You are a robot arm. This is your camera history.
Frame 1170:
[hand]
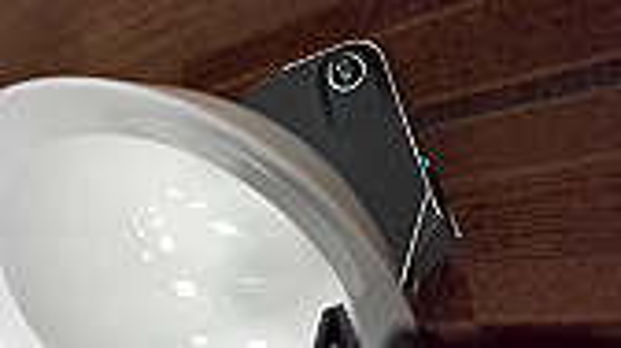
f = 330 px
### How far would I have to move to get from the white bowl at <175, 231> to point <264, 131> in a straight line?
Around 7.5 cm, point to point.

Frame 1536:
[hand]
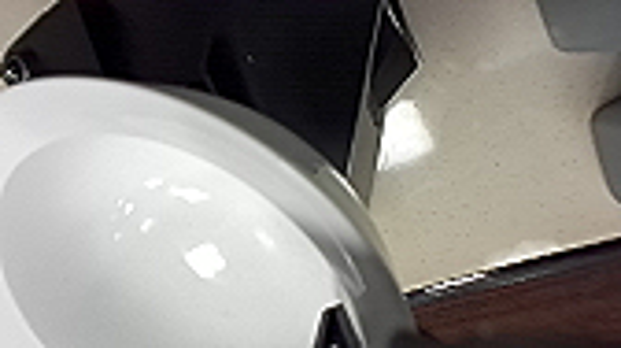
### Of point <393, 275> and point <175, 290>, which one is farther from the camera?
point <175, 290>

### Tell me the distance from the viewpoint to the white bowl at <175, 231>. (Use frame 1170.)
I'd say 16.0 cm.

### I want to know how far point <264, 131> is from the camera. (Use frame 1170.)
Estimated at 12.1 cm.

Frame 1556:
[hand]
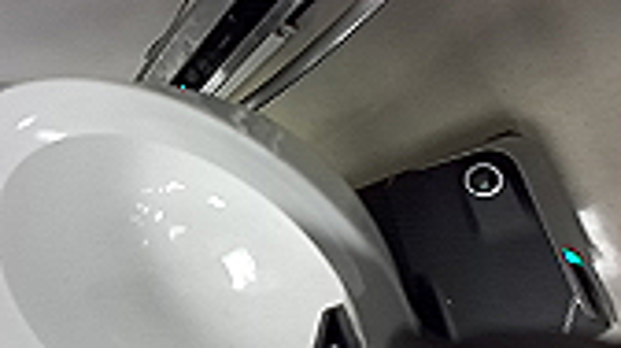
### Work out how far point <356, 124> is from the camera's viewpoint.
Close to 99.8 cm.

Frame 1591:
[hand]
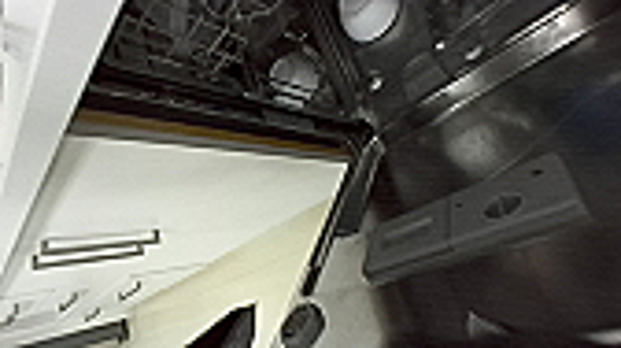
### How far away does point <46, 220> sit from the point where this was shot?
It's roughly 51.4 cm from the lens.

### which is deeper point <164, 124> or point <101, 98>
That's point <164, 124>.

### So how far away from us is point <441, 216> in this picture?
It's roughly 31.5 cm from the lens.

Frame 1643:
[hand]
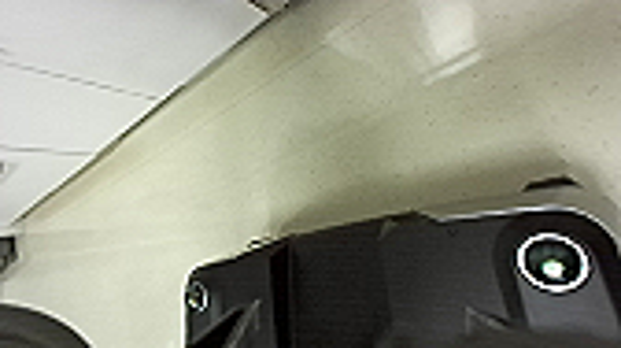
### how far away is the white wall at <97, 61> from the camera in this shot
About 80.7 cm.

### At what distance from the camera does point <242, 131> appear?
Around 97.1 cm.

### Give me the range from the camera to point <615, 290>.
Its depth is about 29.0 cm.

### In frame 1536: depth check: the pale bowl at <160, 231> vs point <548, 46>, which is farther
Point <548, 46> lies farther out.

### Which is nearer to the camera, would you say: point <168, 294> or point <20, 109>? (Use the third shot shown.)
Going with point <20, 109>.

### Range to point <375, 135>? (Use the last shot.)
I'd estimate 72.8 cm.

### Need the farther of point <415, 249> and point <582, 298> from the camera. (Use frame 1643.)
It would be point <415, 249>.

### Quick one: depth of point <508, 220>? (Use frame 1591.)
Point <508, 220> sits about 26.7 cm away.

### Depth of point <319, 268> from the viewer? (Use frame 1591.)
Depth: 43.6 cm.

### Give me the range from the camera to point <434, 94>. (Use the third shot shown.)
It's roughly 85.4 cm from the lens.

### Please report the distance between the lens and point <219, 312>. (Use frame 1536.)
It's roughly 16.1 cm from the lens.

